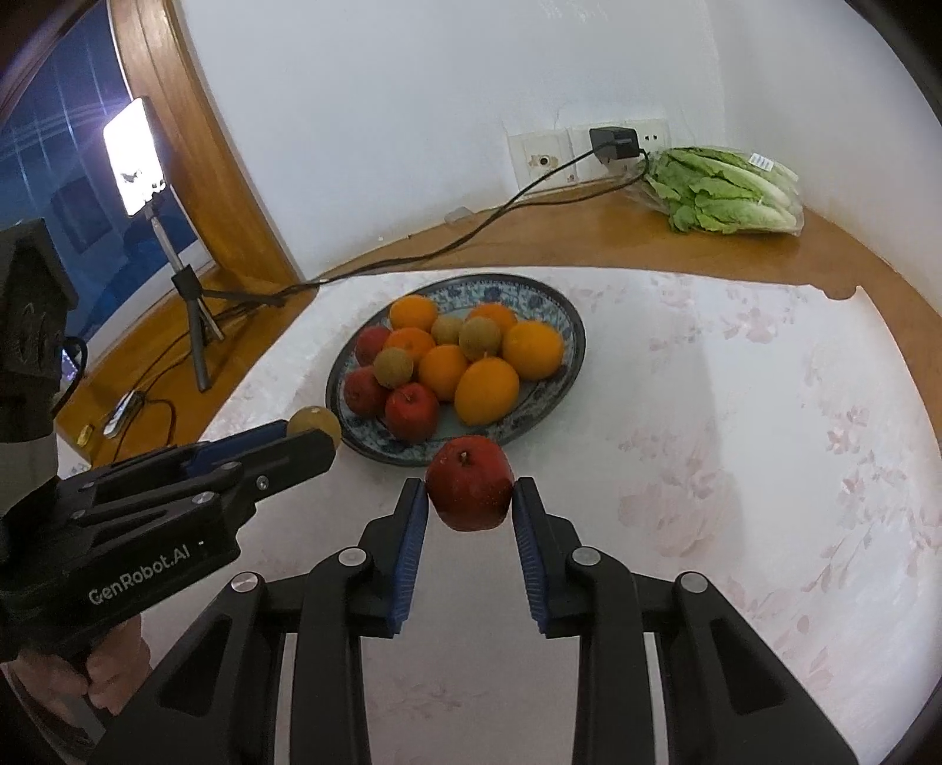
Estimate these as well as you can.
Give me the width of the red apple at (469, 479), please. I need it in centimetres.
2.8cm
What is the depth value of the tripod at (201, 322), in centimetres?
36.0cm
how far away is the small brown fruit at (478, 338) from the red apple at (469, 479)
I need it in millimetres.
105mm
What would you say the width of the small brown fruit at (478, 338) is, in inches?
1.0in
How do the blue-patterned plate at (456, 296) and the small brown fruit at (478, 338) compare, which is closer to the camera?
the small brown fruit
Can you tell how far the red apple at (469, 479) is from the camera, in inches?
4.3in
